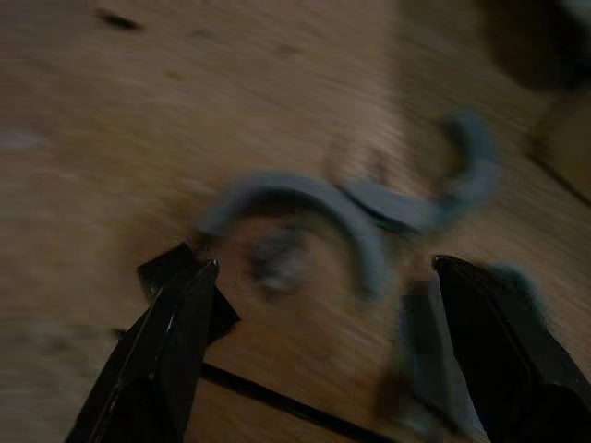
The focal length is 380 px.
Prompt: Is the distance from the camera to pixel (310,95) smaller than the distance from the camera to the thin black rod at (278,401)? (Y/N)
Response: N

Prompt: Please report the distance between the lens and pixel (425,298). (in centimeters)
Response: 12.8 cm

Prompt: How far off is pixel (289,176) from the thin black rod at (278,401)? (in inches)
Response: 2.9 in

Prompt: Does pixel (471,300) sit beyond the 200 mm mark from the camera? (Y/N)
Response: N

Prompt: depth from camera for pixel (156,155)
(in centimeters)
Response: 14.2 cm

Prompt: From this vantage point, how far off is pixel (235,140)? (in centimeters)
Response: 14.8 cm

